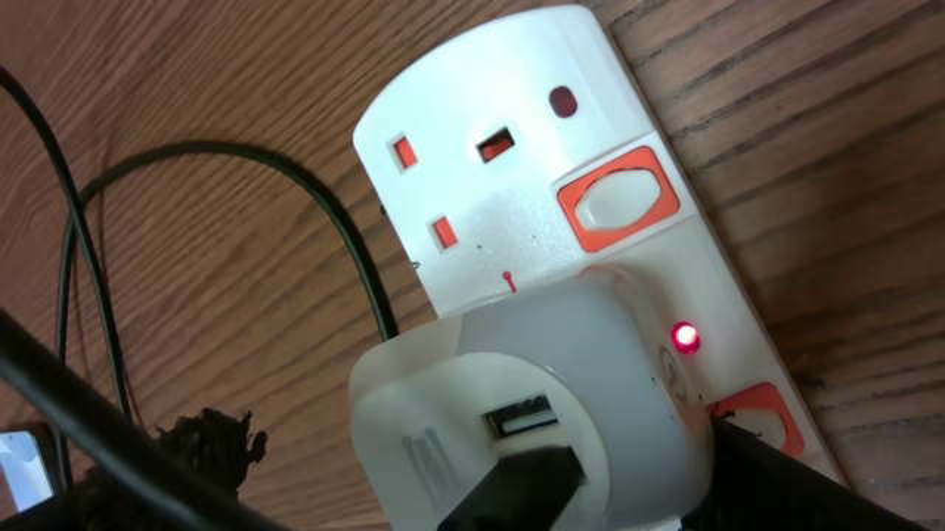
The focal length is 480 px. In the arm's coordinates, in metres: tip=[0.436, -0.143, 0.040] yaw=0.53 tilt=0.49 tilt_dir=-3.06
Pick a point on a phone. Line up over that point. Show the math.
Phone: pixel (27, 456)
Where the gripper would land: (466, 439)
Offset right in the image ≈ -0.341 m
Offset up in the image ≈ -0.140 m
Image right, in the arm's axes = (cos(yaw), sin(yaw)) = (cos(0.53), sin(0.53)) = (0.863, 0.506)
Image up, in the arm's axes = (-sin(yaw), cos(yaw)) = (-0.506, 0.863)
Move = offset right × image right + offset up × image up = -0.341 × (0.863, 0.506) + (-0.140) × (-0.506, 0.863) = (-0.223, -0.293) m
Goal = tip + move = (0.436, -0.143) + (-0.223, -0.293) = (0.213, -0.436) m
Distance to move = √((-0.223)² + (-0.293)²) = 0.368 m
Lined up before the move (within 0.02 m)? 0.368 ≥ 0.02, so no
